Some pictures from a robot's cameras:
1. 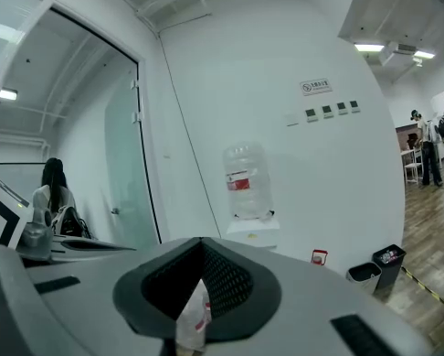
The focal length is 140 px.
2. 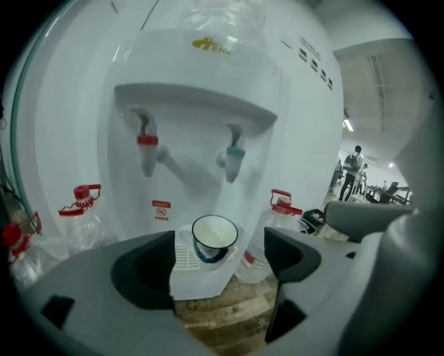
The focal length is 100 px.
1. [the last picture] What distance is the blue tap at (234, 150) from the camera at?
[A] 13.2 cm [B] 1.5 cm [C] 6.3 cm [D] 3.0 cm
A
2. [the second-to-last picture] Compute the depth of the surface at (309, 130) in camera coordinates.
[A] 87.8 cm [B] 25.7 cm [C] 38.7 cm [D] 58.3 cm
A
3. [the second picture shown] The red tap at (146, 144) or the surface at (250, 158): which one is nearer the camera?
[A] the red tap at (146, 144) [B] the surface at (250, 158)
A
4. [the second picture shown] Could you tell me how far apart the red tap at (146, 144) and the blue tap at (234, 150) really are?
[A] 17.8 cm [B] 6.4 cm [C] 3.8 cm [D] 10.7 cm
D
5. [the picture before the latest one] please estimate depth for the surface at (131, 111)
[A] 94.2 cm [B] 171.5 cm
A
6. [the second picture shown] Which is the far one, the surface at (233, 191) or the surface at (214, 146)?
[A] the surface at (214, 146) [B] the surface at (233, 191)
B
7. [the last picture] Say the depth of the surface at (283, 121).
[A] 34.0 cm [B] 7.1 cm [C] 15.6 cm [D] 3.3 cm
C
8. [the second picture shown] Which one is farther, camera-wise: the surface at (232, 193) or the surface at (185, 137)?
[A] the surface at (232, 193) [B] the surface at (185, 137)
A
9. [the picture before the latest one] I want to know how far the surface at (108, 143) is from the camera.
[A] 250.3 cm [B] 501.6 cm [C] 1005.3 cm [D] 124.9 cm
D
